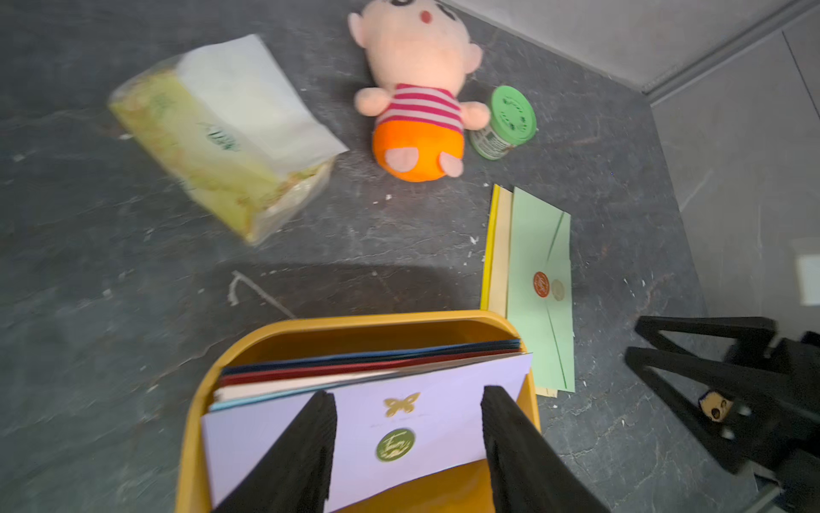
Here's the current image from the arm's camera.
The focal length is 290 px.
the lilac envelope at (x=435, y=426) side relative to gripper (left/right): right
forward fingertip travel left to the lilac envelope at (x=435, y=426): 7.2 centimeters
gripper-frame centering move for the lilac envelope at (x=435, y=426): right by 2.0 centimeters, down by 12.3 centimeters
